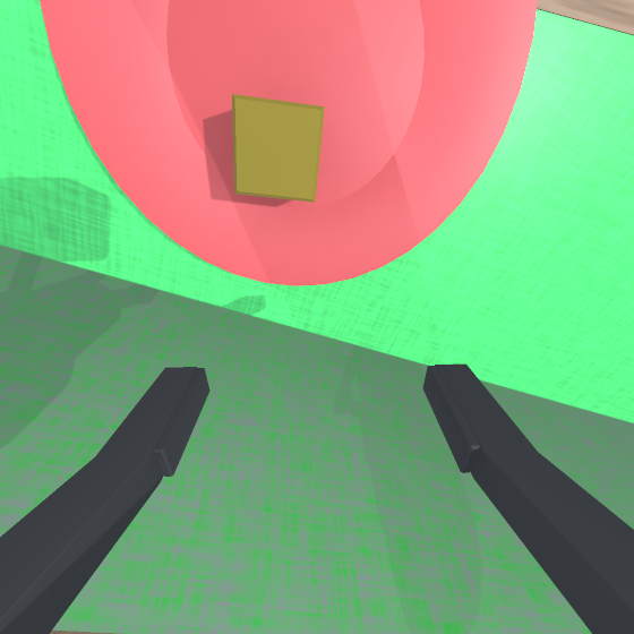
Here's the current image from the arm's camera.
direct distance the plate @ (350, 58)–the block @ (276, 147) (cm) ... 6.5
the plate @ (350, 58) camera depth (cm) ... 14.7
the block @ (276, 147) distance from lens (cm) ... 13.1
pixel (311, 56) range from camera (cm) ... 14.6
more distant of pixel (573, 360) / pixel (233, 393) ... pixel (233, 393)
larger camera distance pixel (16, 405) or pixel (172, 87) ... pixel (16, 405)
